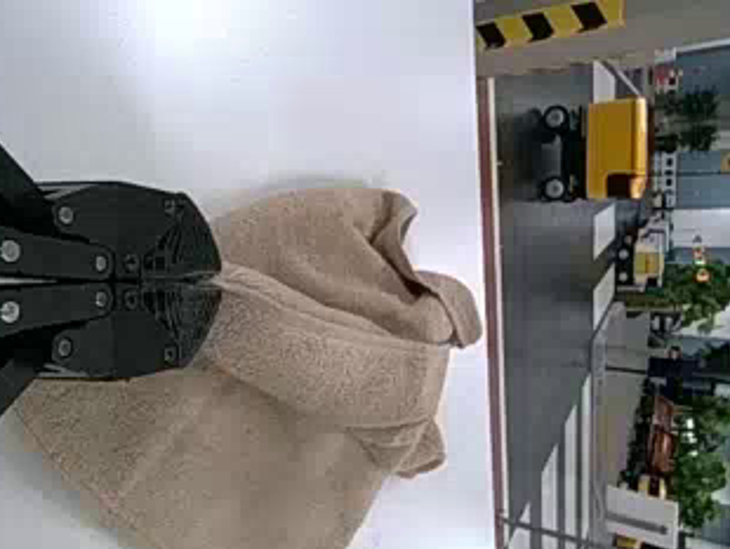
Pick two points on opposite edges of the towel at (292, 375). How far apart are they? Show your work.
Actual size: about 23.4 cm
Endpoints: (119, 534), (413, 266)
Size in the image = sqrt((413 - 119)^2 + (534 - 266)^2) = 398 px
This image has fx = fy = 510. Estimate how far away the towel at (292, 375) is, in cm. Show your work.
Distance from the camera = focal length * actual size / size in the image = 510 * 23.4 / 398 = 30.0 cm
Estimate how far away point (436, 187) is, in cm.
52.7
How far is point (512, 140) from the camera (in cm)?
338.4
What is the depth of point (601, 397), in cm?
681.6
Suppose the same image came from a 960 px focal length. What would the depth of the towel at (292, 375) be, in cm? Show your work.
Distance from the camera = focal length * actual size / size in the image = 960 * 23.4 / 398 = 56.4 cm
